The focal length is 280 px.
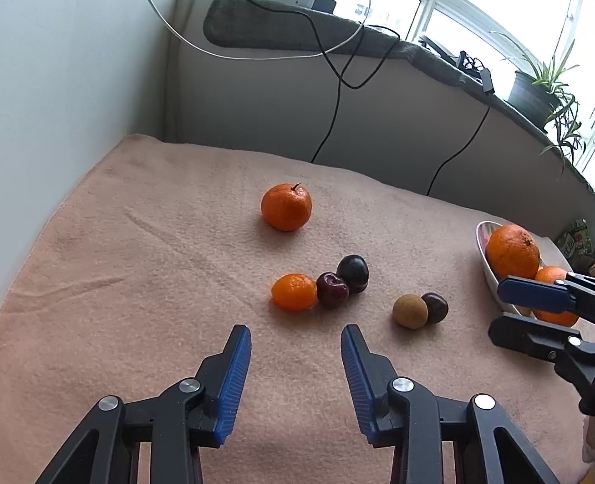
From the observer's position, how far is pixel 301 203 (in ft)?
0.713

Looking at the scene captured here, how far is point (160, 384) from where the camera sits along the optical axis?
11.9cm

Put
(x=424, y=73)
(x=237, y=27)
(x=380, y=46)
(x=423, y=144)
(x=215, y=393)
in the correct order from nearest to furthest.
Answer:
(x=215, y=393), (x=237, y=27), (x=380, y=46), (x=424, y=73), (x=423, y=144)

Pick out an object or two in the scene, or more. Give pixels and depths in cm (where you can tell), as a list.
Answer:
- peach towel (120,276): 15.7 cm
- white wall (52,94)
- tan fruit (410,311): 18.0 cm
- small orange fruit (294,292): 16.8 cm
- potted plant (543,90)
- floral plate (484,249)

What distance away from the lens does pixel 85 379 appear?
0.104 metres

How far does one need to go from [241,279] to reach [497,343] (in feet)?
0.529

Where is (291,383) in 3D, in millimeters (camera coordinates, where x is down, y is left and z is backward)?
(78, 4, -141)

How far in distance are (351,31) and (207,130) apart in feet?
0.914

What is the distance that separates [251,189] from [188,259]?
0.101 meters

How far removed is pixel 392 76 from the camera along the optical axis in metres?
0.368

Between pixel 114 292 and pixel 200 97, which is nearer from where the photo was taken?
pixel 114 292

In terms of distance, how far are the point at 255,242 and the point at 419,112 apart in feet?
1.249

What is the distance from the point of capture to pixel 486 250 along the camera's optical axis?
0.264 metres

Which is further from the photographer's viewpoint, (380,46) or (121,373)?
(380,46)

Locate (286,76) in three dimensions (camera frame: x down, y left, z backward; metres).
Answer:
(-0.249, 0.017, -0.369)

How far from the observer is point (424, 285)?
0.740 feet

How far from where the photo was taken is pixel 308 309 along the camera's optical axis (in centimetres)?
18.1

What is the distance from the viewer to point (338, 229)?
248mm
